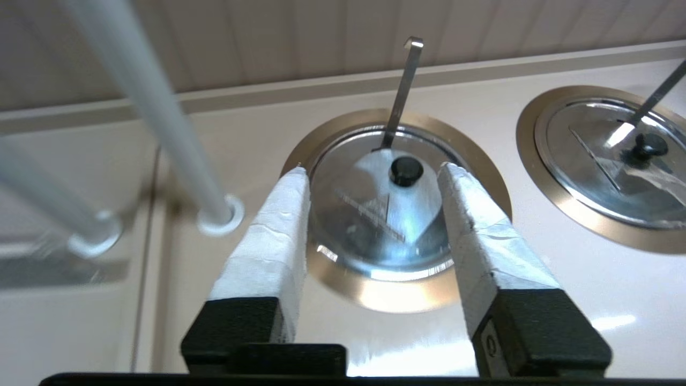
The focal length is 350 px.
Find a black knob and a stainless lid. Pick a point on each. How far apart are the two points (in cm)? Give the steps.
Black knob: pixel (405, 171), depth ≈ 46.6 cm
Stainless lid: pixel (375, 225), depth ≈ 44.8 cm
Gap in the image plane ≈ 8.2 cm
Depth gap = 46.6 − 44.8 = 1.8 cm
Total distance = √(gap in the image plane² + depth gap²) = √(8.2² + 1.8²) = 8.4 cm
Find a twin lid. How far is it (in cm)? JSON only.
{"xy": [589, 166], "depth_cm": 49.5}
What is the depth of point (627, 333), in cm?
37.7
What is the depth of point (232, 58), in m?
0.529
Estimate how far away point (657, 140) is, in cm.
49.5
